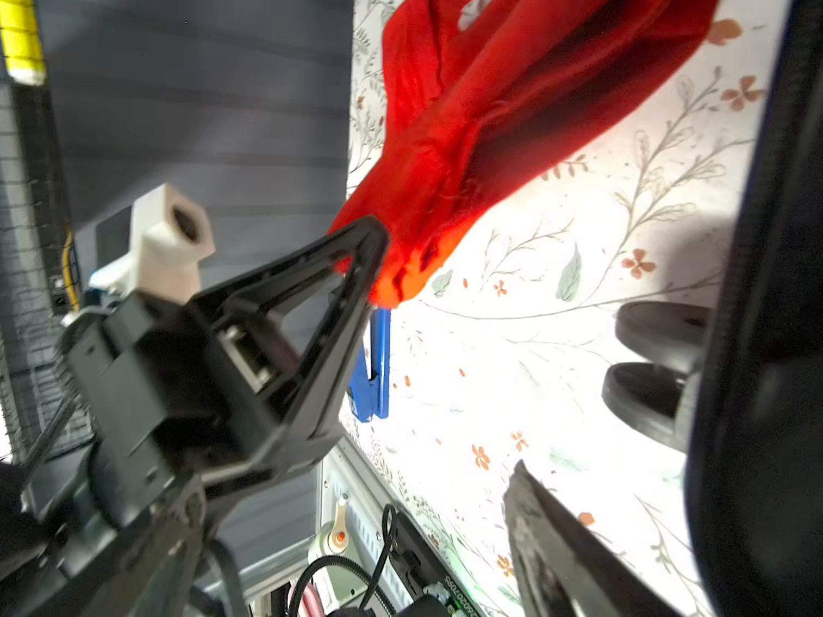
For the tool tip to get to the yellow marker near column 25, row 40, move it 18 centimetres to the left, 11 centimetres up and 18 centimetres forward.
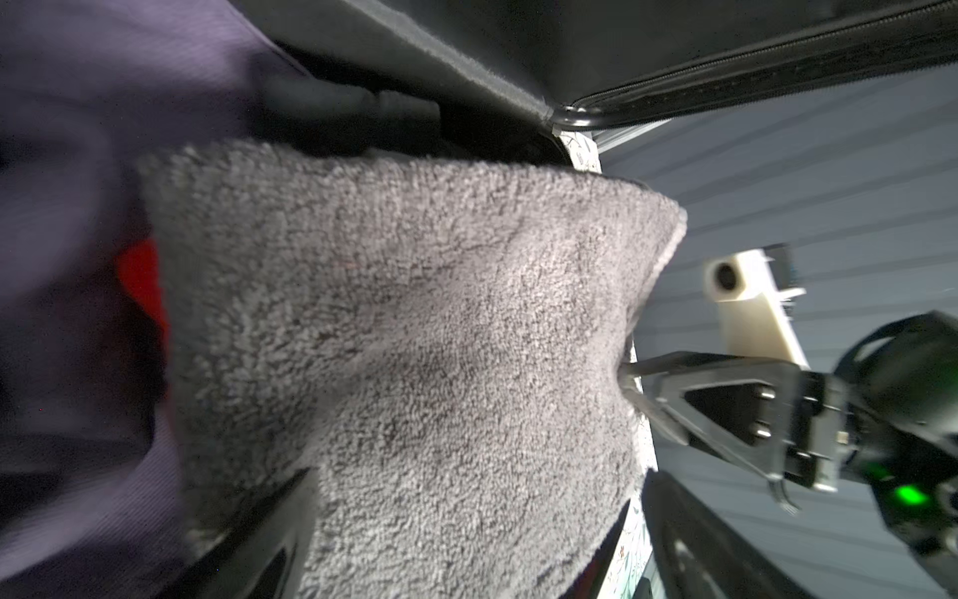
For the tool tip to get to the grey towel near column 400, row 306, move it 2 centimetres to the left, 4 centimetres up and 4 centimetres forward.
